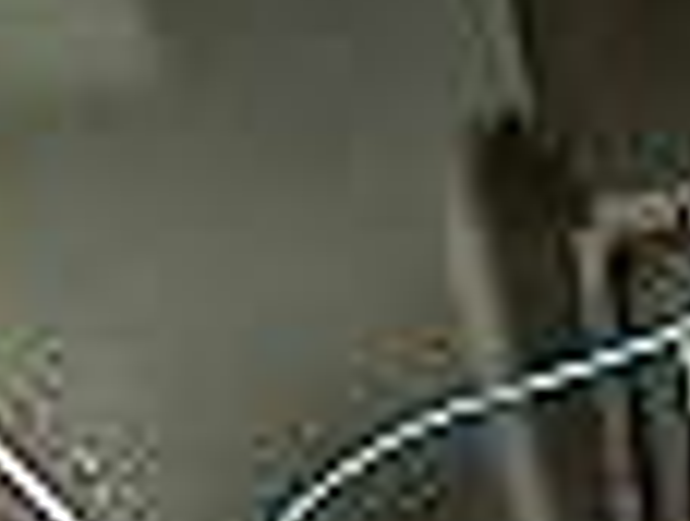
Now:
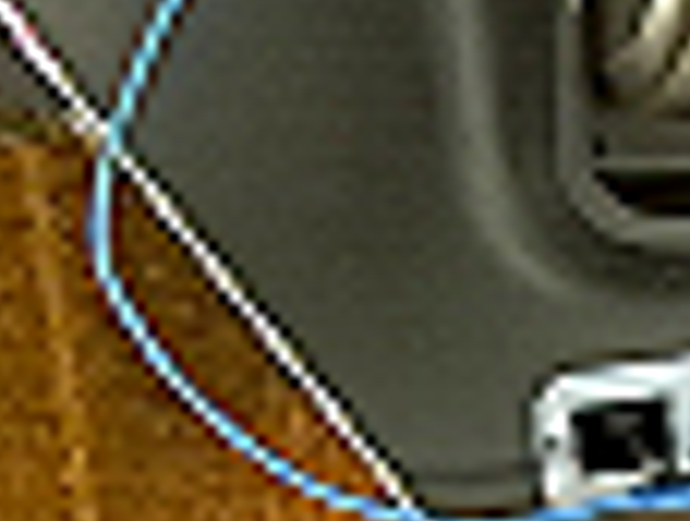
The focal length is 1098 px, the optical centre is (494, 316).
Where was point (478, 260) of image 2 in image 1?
out of view
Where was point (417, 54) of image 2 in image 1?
out of view
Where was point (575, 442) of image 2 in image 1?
out of view
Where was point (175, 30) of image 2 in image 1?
out of view
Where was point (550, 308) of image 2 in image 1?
out of view
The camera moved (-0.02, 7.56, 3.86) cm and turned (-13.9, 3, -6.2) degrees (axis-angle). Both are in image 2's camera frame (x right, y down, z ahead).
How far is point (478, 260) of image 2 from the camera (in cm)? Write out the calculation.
Match in image 1: out of view, so can't triangulate
Depth by eye ≈ 38.2 cm
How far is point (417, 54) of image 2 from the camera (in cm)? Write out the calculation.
Match in image 1: out of view, so can't triangulate
Depth by eye ≈ 36.3 cm
